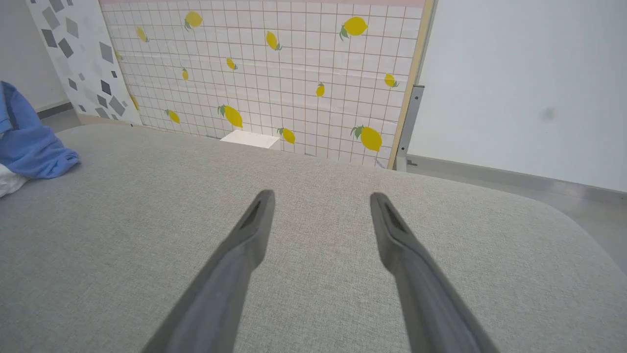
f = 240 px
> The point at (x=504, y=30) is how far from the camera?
Around 77.7 centimeters.
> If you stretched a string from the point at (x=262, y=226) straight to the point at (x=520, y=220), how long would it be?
Around 40.4 centimeters.
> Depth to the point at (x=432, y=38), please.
Around 85.1 centimeters.
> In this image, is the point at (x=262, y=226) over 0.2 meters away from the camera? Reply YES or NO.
NO.
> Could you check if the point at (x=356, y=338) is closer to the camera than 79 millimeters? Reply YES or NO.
NO.
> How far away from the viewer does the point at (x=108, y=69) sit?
Around 111.7 centimeters.
